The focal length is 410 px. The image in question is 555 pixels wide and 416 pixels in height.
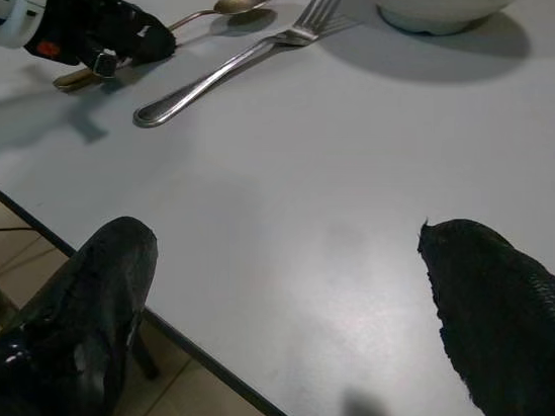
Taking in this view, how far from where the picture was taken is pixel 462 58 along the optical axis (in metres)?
0.280

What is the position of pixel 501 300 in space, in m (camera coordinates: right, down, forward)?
(0.038, 0.016, 0.071)

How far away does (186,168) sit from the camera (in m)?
0.225

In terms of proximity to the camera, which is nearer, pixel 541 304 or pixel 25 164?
pixel 541 304

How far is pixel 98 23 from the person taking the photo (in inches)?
9.74

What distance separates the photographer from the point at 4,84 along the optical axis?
0.913 feet

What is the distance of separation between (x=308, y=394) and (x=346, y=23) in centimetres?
26.7

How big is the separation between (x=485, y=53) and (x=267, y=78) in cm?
15.1

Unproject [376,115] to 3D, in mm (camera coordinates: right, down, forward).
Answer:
(59, -55, 245)

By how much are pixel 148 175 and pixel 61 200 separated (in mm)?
48

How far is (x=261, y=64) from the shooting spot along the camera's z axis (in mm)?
281

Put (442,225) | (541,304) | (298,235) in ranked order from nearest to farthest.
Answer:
(541,304), (442,225), (298,235)

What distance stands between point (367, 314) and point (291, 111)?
13.3 centimetres

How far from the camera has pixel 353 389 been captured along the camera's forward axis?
152mm

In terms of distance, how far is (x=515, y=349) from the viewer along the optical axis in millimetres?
68

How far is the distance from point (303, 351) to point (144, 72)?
221mm

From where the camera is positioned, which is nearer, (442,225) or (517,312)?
(517,312)

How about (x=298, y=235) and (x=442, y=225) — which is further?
(x=298, y=235)

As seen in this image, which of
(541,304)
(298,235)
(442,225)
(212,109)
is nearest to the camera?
(541,304)

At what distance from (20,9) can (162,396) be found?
80.6cm

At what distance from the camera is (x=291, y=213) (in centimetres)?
20.4

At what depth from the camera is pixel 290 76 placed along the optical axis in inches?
10.73

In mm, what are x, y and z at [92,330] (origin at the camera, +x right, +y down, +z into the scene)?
(-30, 20, 65)
